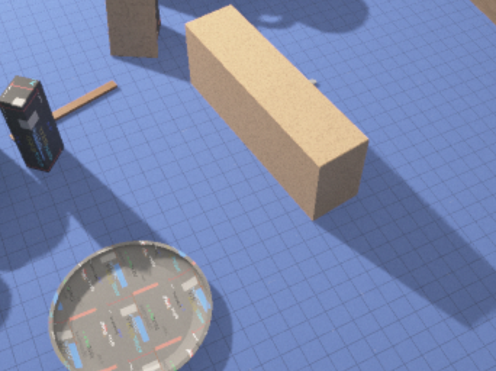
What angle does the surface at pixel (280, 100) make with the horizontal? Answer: Roughly 0°
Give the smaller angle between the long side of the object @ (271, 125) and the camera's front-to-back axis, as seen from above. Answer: Roughly 33°
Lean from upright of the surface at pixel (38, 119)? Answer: Roughly 0°
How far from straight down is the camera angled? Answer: Roughly 36°
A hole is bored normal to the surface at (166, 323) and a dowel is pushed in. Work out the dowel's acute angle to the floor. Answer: Roughly 90°
